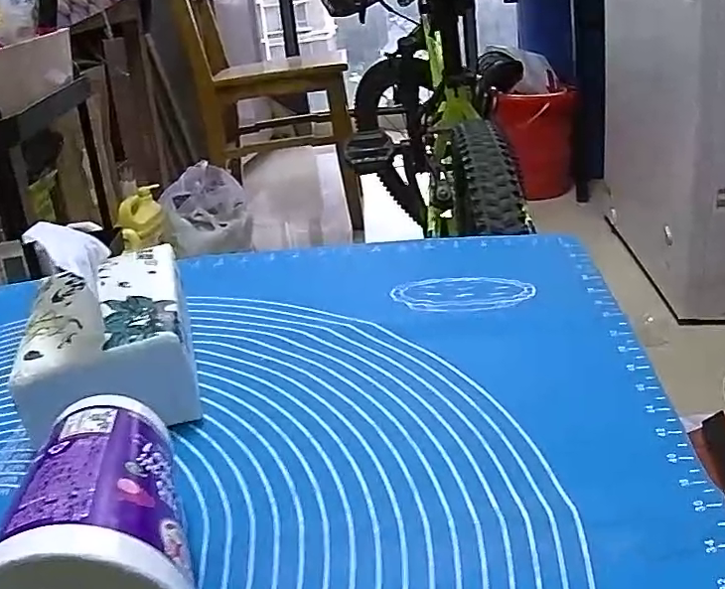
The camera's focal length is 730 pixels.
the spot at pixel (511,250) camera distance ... 527 mm.
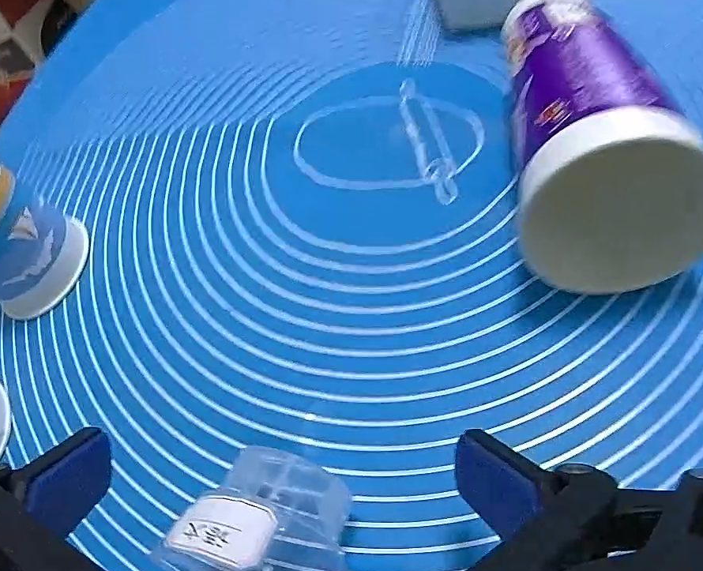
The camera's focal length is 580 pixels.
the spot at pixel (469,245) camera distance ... 248 mm.
